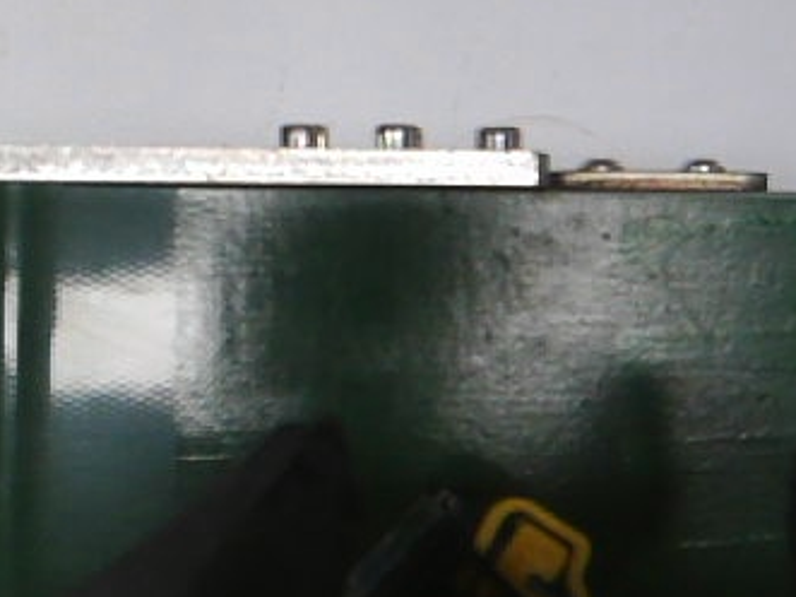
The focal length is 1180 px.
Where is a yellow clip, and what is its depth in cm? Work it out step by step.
Position in the image: (527, 545)
Edges: (483, 520), (587, 590)
Span in the image = √((587 − 483)² + (590 − 520)²) = 125 px
Actual span ≈ 1.8 cm
Depth = focal length × actual span ÷ span in the image = 1180 × 1.8 ÷ 125 = 17.0 cm
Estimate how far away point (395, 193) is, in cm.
16.4
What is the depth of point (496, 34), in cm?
23.9
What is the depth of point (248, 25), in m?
0.232
